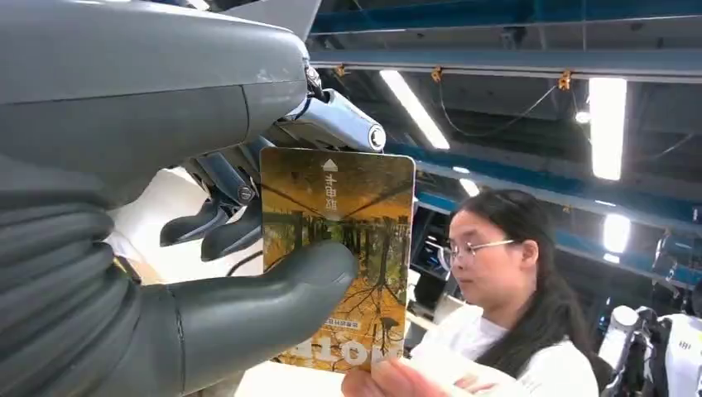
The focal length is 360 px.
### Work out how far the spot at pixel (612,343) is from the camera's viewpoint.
1.66m from the camera.

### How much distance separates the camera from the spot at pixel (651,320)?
Close to 1.61m.

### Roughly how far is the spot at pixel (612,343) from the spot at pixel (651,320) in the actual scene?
I'd say 0.20m.

